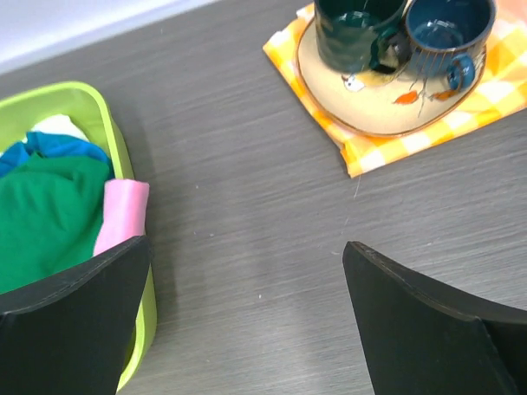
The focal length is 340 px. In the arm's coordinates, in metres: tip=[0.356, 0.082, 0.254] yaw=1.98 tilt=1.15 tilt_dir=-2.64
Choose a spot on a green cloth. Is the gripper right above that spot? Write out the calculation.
Green cloth: pixel (36, 216)
Where the gripper would land: (293, 278)
Gap right in the image ≈ -0.222 m
Gap up in the image ≈ 0.051 m
Image right, in the arm's axes = (cos(yaw), sin(yaw)) = (cos(1.98), sin(1.98)) = (-0.398, 0.917)
Image up, in the arm's axes = (-sin(yaw), cos(yaw)) = (-0.917, -0.398)
Move = gap right × image right + gap up × image up = -0.222 × (-0.398, 0.917) + 0.051 × (-0.917, -0.398) = (0.042, -0.224) m
Goal = tip + move = (0.356, 0.082) + (0.042, -0.224) = (0.398, -0.142) m
Length of the move = √(0.042² + (-0.224)²) = 0.228 m
Lined up (within 0.02 m)? 0.228 ≥ 0.02, so no
